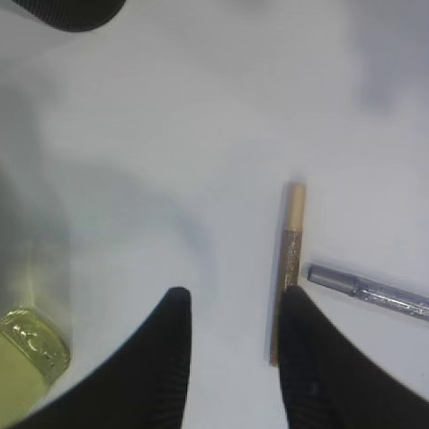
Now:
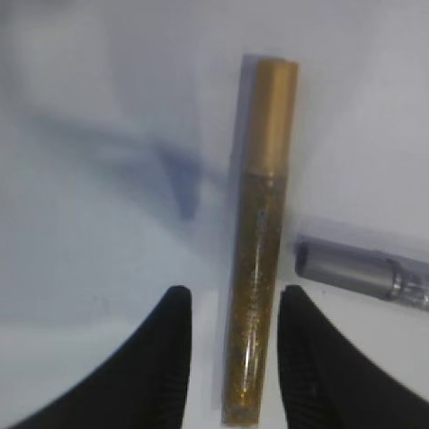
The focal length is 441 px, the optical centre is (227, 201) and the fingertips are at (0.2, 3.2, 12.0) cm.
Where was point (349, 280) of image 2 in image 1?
[332, 284]
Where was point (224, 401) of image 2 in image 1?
[270, 349]
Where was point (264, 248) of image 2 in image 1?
[292, 265]
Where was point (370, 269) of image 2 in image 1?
[342, 280]
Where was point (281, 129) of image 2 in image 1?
[299, 211]
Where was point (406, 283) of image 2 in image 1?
[361, 288]
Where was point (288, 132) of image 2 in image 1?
[302, 213]
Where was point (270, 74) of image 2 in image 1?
[293, 189]
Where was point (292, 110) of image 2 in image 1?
[304, 203]
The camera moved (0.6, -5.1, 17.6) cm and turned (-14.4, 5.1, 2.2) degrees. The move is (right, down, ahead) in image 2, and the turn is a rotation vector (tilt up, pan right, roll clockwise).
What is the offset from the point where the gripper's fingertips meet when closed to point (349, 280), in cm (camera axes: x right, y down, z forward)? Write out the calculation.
Same point in image 1: (332, 284)
Lens distortion: small
With the camera's turn undone = (332, 284) rotated by (14.4, -5.1, -2.2) degrees = (291, 168)
Shift in y = 168 - 280 = -112 px
Pixels from centre = 168 - 201 = -33 px
Depth = (focal length * move down - pixels from centre * move ahead) / shift = (441 * (-5.1) - (-33) * 17.6) / (-112) = (-2249.1 - (-580.8)) / (-112) = -1668.3 / (-112) = 14.9 cm
Right of the camera = (x - centre x) * depth / focal length = (349 - 227) * 14.9 / 441 = 4.1 cm
Down from the camera = (y - centre y) * depth / focal length = (280 - 201) * 14.9 / 441 = 2.7 cm
From the fingertips = (right, down, depth) - fingertips = (4.1, 2.7, 14.9) - (0.2, 3.2, 12.0) = (3.9, -0.5, 2.9) cm
Between the fingers? no
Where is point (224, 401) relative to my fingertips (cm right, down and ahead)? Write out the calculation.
Same point in image 1: (270, 349)
Lens distortion: small
With the camera's turn undone = (270, 349) rotated by (14.4, -5.1, -2.2) degrees = (233, 232)
Shift in y = 232 - 401 = -169 px
Pixels from centre = 232 - 201 = 31 px
Depth = (focal length * move down - pixels from centre * move ahead) / shift = (441 * (-5.1) - 31 * 17.6) / (-169) = (-2249.1 - 545.6) / (-169) = -2794.7 / (-169) = 16.5 cm
Right of the camera = (x - centre x) * depth / focal length = (224 - 227) * 16.5 / 441 = -0.1 cm
Down from the camera = (y - centre y) * depth / focal length = (401 - 201) * 16.5 / 441 = 7.5 cm
From the fingertips = (right, down, depth) - fingertips = (-0.1, 7.5, 16.5) - (0.2, 3.2, 12.0) = (-0.3, 4.3, 4.5) cm
Between the fingers? no
